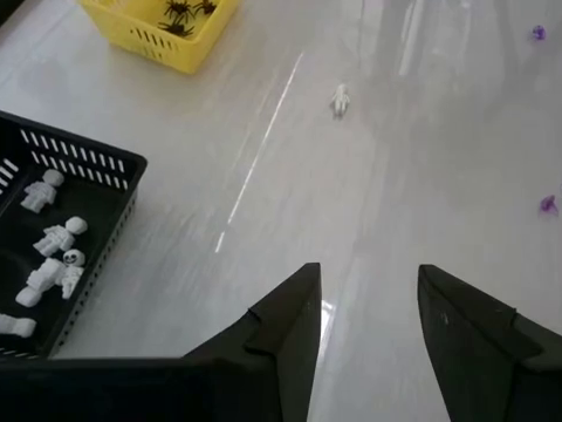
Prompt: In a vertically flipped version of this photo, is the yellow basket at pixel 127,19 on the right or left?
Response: Left

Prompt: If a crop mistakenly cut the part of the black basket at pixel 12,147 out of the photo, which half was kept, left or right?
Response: Right

